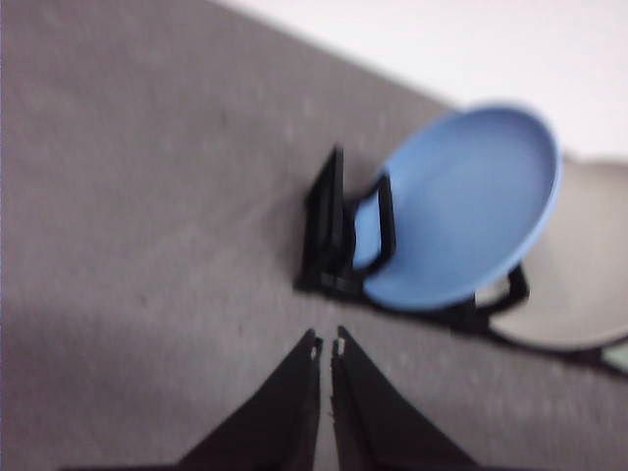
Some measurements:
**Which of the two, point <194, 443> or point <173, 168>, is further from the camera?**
point <173, 168>

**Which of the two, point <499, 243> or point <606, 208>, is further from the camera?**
point <606, 208>

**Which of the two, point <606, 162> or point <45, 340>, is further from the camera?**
point <606, 162>

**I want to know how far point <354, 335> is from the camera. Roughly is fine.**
38 cm

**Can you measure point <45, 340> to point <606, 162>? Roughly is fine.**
50 cm

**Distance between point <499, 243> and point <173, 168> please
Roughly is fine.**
29 cm

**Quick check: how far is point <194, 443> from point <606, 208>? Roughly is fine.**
41 cm

